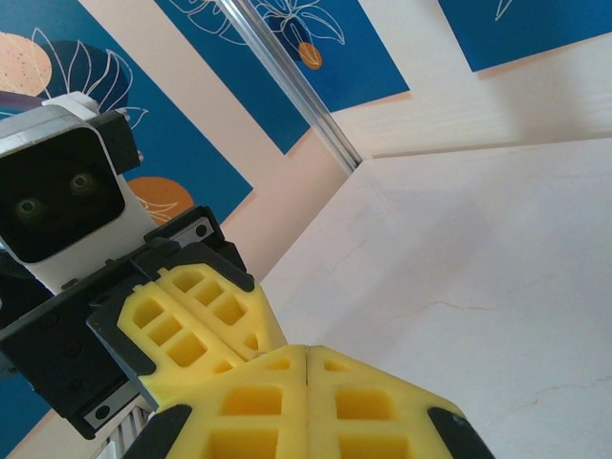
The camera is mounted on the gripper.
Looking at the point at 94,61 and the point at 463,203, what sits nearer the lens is the point at 463,203.
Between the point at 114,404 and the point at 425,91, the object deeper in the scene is the point at 425,91.
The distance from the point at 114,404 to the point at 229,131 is 27.4 in.
